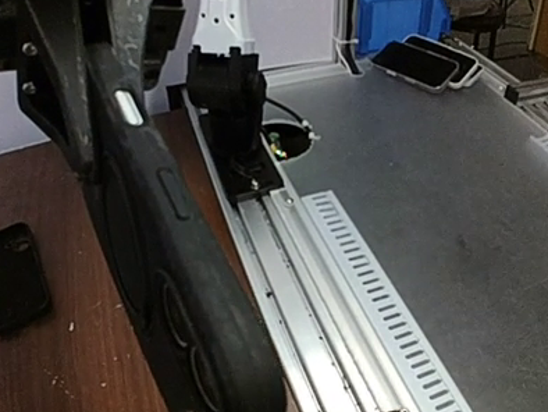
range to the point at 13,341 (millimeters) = 405
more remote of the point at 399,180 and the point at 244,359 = point at 399,180
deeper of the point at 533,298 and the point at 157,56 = point at 533,298
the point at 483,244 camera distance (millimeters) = 473
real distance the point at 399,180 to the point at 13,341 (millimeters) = 471
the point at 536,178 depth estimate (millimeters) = 549
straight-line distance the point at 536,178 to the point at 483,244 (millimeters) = 159
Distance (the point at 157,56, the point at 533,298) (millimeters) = 406
